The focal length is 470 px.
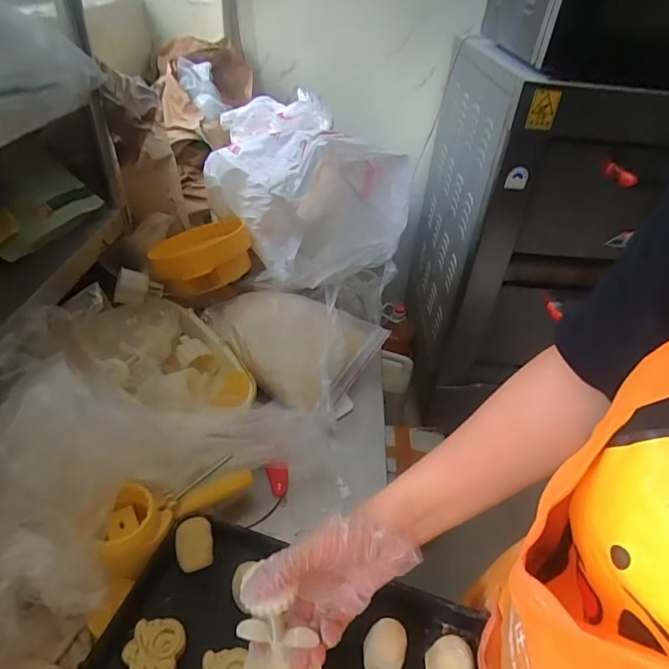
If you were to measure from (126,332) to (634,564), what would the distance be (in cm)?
74.1

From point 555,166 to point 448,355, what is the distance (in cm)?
69.2

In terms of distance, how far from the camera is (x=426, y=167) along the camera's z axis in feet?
5.556

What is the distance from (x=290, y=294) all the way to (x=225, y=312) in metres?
0.138

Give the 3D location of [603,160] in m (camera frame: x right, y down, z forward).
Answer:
(0.636, -0.411, 1.099)

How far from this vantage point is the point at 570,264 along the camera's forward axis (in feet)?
4.184

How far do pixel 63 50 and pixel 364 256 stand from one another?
1.964 feet

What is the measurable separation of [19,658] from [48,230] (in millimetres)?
587

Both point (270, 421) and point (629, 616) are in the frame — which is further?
point (270, 421)

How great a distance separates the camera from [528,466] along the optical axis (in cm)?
39.3

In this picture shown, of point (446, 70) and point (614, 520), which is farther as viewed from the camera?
point (446, 70)

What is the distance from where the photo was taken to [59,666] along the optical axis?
0.475 m

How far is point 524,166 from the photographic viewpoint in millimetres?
1078

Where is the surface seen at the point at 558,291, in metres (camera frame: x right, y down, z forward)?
(0.657, -0.125, 1.361)

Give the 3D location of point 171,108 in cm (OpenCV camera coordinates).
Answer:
(-46.6, -64.7, 133.0)

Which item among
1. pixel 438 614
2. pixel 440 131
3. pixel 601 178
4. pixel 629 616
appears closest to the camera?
pixel 629 616

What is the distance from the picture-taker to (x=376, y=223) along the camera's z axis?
1.054 metres

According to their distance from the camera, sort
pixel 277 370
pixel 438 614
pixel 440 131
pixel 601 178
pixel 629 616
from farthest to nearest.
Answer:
1. pixel 440 131
2. pixel 601 178
3. pixel 277 370
4. pixel 438 614
5. pixel 629 616

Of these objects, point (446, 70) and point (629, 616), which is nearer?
point (629, 616)

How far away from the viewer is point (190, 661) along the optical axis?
19.57 inches

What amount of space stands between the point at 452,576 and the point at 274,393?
15.85 inches

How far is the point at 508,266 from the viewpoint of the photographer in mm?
1294

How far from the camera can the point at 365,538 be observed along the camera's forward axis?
15.00 inches
